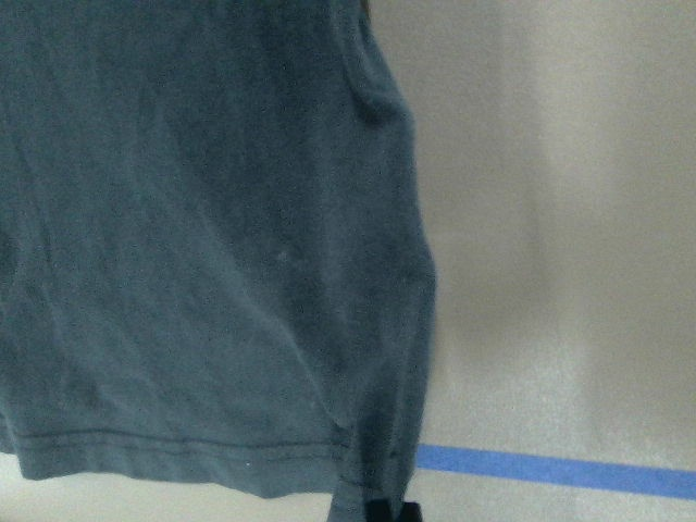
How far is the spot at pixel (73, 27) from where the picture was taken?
173 millimeters

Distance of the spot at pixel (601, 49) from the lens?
129 millimeters

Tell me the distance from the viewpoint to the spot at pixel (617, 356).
148 millimeters

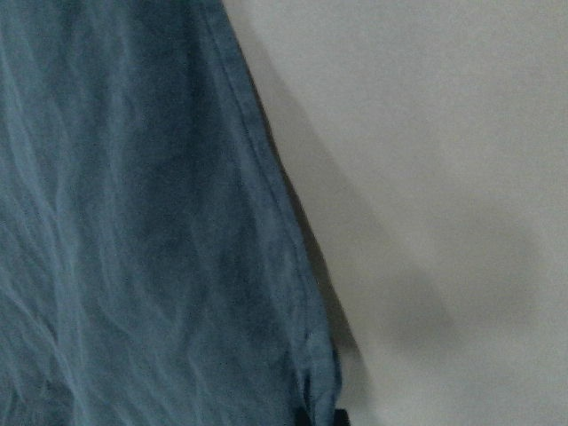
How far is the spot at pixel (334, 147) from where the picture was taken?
137 millimeters

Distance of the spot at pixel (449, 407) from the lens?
143 millimeters

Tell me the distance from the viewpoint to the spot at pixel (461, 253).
128 millimeters

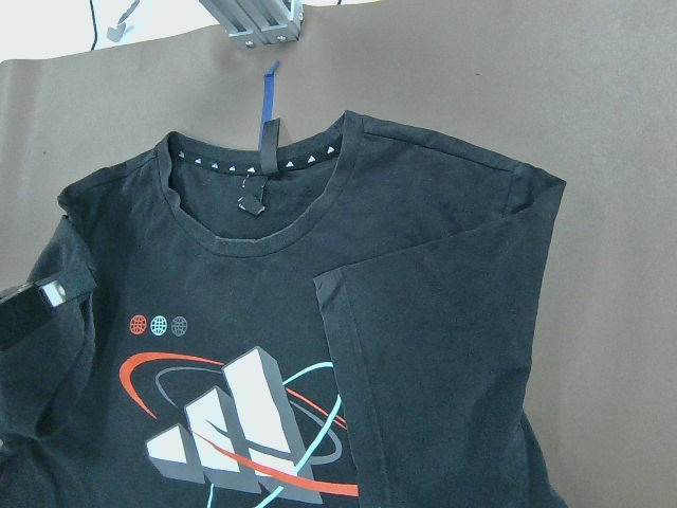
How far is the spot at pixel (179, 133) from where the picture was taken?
469 millimeters

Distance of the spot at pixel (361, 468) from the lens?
355 millimeters

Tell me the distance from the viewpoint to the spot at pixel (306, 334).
396 millimeters

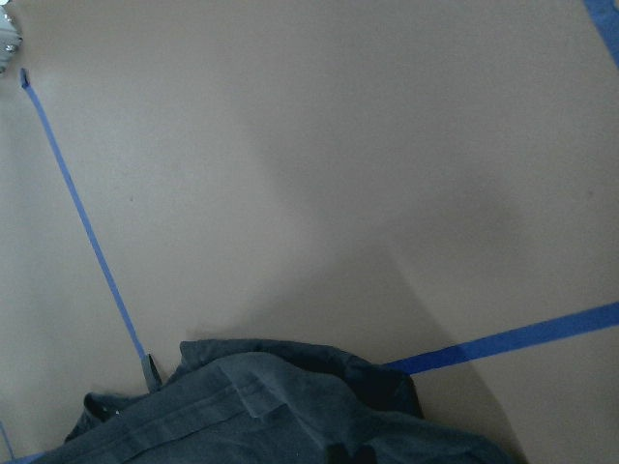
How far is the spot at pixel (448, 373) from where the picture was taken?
241 millimeters

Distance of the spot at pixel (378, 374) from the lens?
259 millimeters

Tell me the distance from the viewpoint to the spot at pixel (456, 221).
225 millimeters

